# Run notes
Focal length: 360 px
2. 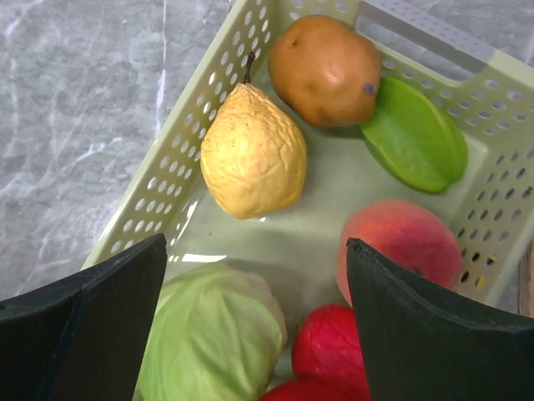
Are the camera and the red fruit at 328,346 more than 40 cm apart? Nope
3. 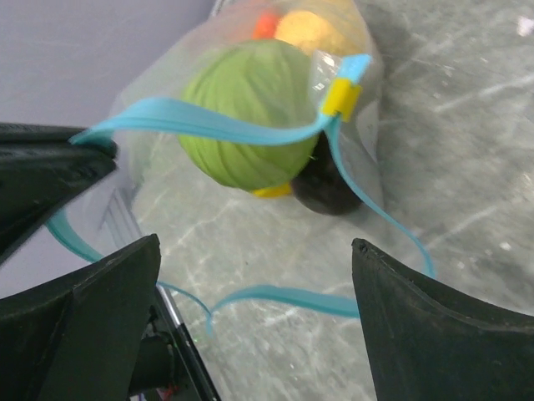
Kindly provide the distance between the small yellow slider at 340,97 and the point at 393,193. 16.1 cm
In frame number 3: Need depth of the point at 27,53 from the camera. 42.3 cm
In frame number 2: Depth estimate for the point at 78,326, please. 8.2 cm
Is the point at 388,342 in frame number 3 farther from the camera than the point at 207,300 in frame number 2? Nope
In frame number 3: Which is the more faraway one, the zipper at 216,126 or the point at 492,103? The point at 492,103
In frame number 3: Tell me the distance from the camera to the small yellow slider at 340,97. 13.3 cm
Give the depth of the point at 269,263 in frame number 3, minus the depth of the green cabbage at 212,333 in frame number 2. 16.7 cm
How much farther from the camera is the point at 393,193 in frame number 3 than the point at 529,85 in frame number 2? 7.3 cm
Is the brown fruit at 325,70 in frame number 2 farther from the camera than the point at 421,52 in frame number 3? Nope
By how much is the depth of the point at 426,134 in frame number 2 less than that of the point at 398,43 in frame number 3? 4.6 cm
